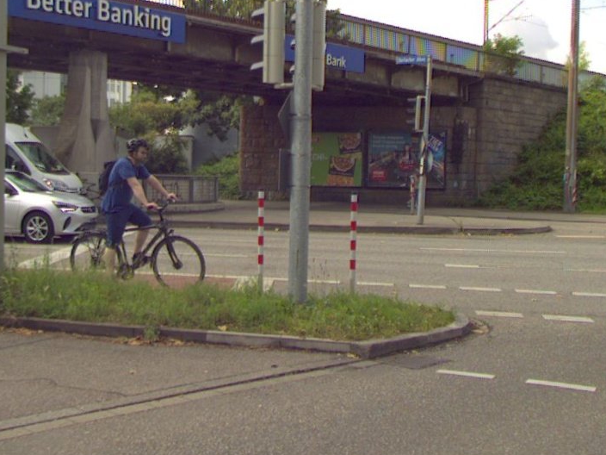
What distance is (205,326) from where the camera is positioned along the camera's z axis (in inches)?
307

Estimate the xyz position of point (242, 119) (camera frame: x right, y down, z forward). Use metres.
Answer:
(-3.06, -5.19, 42.38)

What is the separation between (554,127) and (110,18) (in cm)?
2774

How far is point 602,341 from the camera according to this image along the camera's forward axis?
827 centimetres

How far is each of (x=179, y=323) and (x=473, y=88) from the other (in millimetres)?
36480

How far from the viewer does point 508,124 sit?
143 ft

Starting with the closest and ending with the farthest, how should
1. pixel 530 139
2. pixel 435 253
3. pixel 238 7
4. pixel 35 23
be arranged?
pixel 238 7
pixel 435 253
pixel 35 23
pixel 530 139

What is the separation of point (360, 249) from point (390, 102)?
27.0 m

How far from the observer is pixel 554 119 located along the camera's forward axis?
46996mm

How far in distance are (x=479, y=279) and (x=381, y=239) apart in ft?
23.7

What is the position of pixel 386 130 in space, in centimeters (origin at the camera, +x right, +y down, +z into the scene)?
(384, -444, 4110)

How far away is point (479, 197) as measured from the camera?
136 ft

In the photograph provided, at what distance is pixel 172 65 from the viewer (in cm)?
3323

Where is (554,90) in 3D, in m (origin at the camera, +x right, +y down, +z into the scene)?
(13.28, -7.11, 47.13)

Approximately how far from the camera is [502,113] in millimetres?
43259

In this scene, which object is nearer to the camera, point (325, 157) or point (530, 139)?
point (325, 157)

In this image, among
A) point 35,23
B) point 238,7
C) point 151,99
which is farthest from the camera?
point 151,99

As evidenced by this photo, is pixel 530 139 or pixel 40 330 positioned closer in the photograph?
pixel 40 330

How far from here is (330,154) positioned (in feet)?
137

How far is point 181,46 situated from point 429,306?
20910 mm

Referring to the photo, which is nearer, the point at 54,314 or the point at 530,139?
the point at 54,314

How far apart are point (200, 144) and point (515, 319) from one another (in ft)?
183

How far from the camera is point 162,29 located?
87.0 feet
